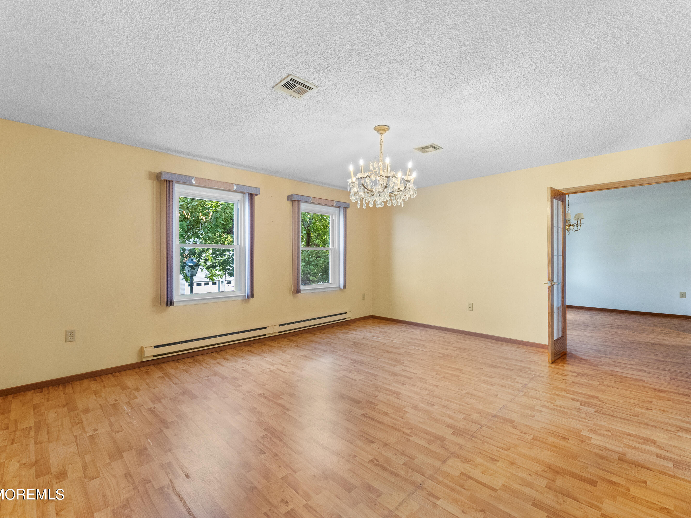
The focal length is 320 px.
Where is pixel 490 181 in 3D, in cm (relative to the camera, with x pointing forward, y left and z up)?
(523, -231, 123)

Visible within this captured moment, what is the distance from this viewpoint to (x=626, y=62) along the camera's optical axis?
7.26ft

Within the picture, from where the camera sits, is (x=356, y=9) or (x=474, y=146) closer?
(x=356, y=9)

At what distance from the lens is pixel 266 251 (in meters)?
5.01

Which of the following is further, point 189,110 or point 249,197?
point 249,197

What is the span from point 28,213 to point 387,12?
144 inches

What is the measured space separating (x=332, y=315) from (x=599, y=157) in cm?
456

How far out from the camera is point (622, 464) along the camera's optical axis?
2049 millimetres

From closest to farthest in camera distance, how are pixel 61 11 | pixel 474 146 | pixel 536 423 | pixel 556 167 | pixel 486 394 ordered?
pixel 61 11 < pixel 536 423 < pixel 486 394 < pixel 474 146 < pixel 556 167

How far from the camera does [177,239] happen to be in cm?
407

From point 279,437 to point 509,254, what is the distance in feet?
14.1

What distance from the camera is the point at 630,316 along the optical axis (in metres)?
7.25

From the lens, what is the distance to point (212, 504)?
5.38ft

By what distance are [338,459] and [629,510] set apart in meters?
1.52

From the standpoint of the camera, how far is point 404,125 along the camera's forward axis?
125 inches

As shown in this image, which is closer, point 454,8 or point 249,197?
point 454,8

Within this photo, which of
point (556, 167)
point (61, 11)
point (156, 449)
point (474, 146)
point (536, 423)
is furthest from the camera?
point (556, 167)

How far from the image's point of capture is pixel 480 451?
7.08ft

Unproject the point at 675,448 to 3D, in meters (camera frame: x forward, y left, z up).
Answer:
(2.24, -2.21, -1.27)

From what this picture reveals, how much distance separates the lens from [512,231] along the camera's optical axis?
16.4 ft

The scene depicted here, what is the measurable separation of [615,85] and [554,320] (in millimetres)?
2714

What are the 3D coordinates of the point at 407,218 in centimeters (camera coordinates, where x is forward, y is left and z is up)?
(629, -119, 79)

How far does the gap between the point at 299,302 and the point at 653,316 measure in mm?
7645
